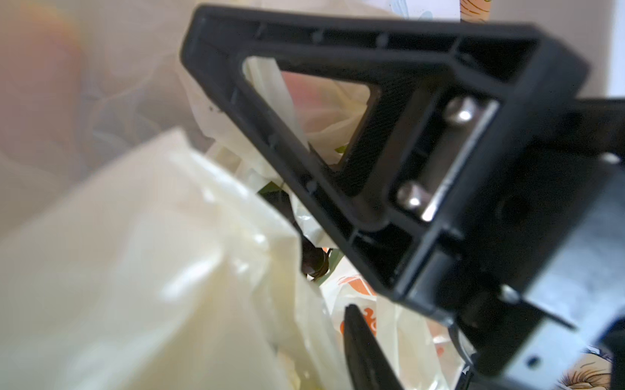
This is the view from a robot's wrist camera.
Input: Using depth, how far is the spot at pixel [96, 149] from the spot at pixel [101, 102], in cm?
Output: Approx. 2.5 cm.
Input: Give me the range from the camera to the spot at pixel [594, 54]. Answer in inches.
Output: Approx. 2.4 in.
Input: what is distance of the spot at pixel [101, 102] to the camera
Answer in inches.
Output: Approx. 5.4 in.
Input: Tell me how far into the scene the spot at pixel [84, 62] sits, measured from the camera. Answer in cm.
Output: Approx. 13.0 cm.
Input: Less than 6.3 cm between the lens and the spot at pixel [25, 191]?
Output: No.
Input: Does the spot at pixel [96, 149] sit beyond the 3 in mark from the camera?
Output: Yes.
